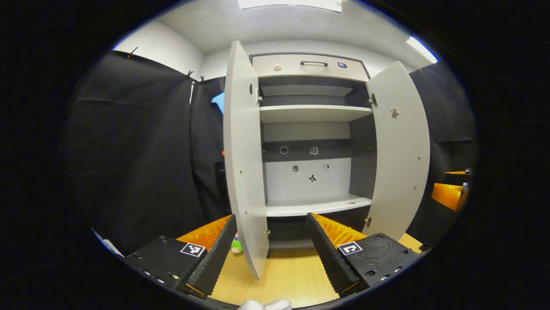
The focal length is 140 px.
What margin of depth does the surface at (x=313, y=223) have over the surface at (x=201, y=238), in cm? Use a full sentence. From the camera, the surface at (x=313, y=223) is more distant than the surface at (x=201, y=238) by 3.4 cm.
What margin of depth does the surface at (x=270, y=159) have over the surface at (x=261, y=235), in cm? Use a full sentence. From the camera, the surface at (x=270, y=159) is more distant than the surface at (x=261, y=235) by 34.2 cm.
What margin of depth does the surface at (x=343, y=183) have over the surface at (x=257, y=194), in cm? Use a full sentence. From the camera, the surface at (x=343, y=183) is more distant than the surface at (x=257, y=194) by 34.1 cm.
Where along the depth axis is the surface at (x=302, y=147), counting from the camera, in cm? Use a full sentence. As far as I can tell, the surface at (x=302, y=147) is 70.2 cm from the camera.
